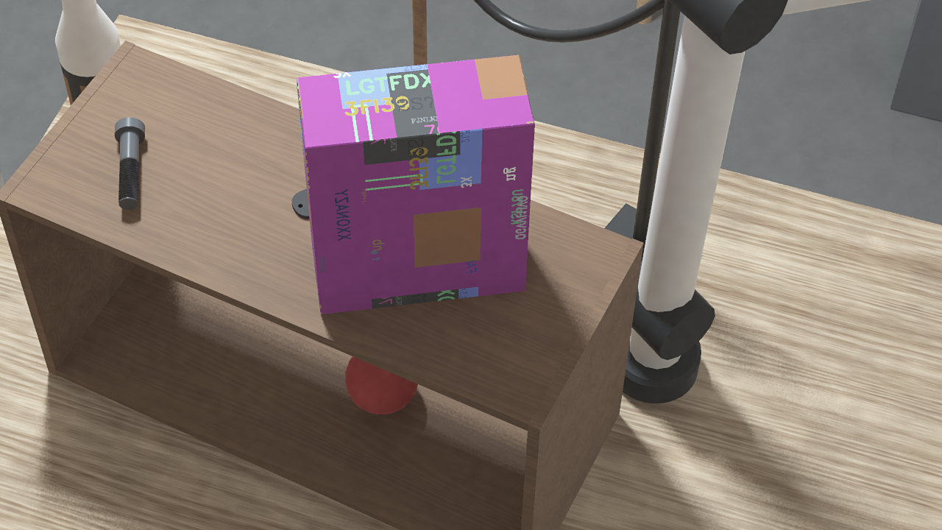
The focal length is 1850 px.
### Is the spot at pixel (x=335, y=11) nearer to the camera than the box at (x=418, y=182), or the other way round?
the box at (x=418, y=182)

### Based on this photo, what's the distance between the bolt at (x=129, y=160) and the box at (x=418, y=182) (metres)?
0.30 m

### Quick check: how far is the spot at pixel (x=163, y=405) from the spot at pixel (x=351, y=424) (metres)?
0.17 m

### Measured from the camera, is the spot at pixel (x=372, y=215) farther than the spot at pixel (x=351, y=424)? Return a boolean.
false

### The bolt at (x=129, y=160) or the spot at pixel (x=703, y=274): which one is farther away from the camera?
the spot at pixel (x=703, y=274)

### The spot at pixel (x=703, y=274) to the spot at pixel (x=387, y=395), how far (metres)?
0.35 m

### Next, the distance between the spot at pixel (x=102, y=241) and the spot at pixel (x=372, y=215). I need it in metres.
0.26 m

### I want to know how far the spot at pixel (x=387, y=395) is from the camera. I need it in metres.
1.63 m

